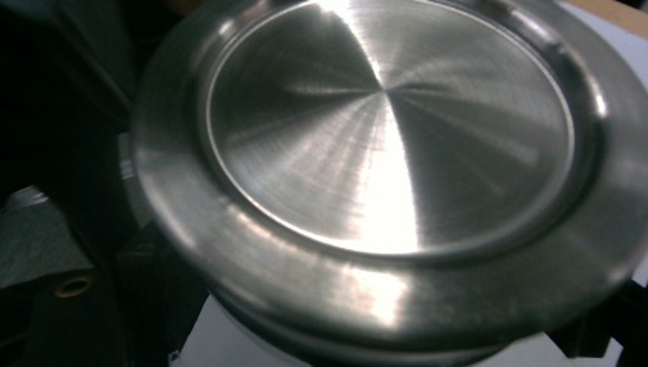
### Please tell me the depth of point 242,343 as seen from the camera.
approx. 18.9 centimeters

